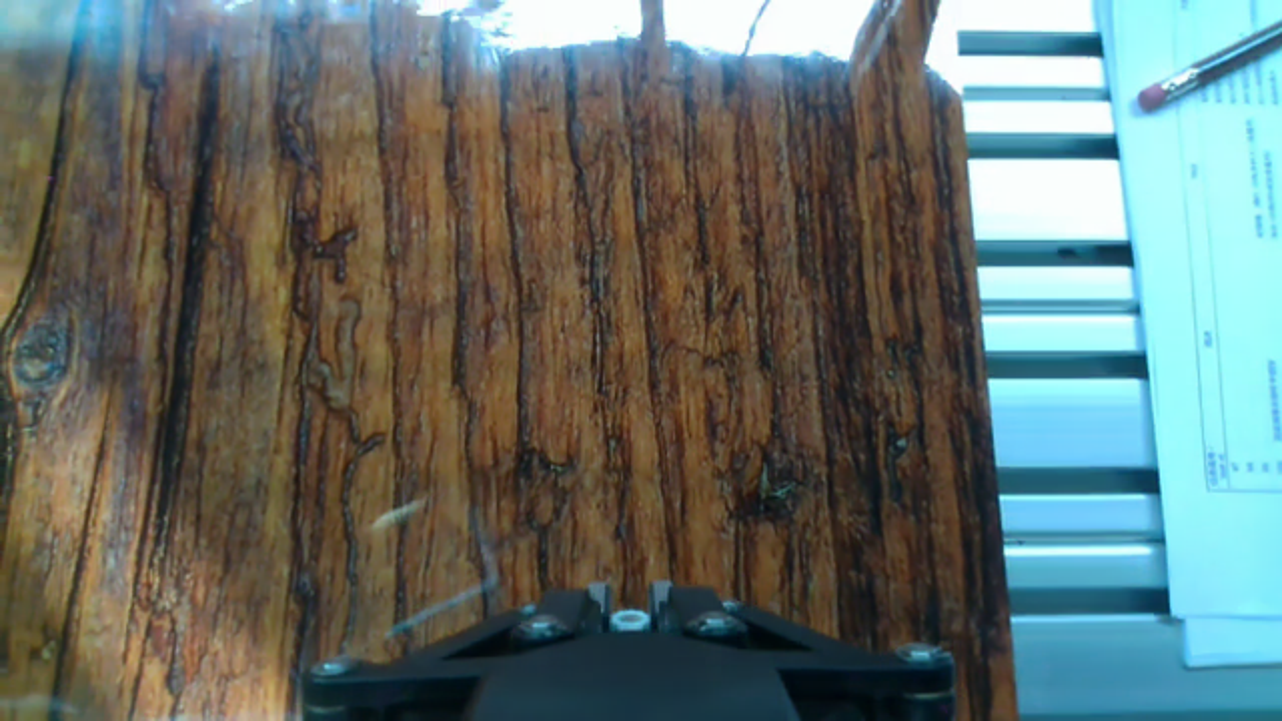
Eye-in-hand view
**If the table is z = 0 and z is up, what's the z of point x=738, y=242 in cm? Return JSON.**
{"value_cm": 0.0}

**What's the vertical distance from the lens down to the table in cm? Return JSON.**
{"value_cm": 30.4}

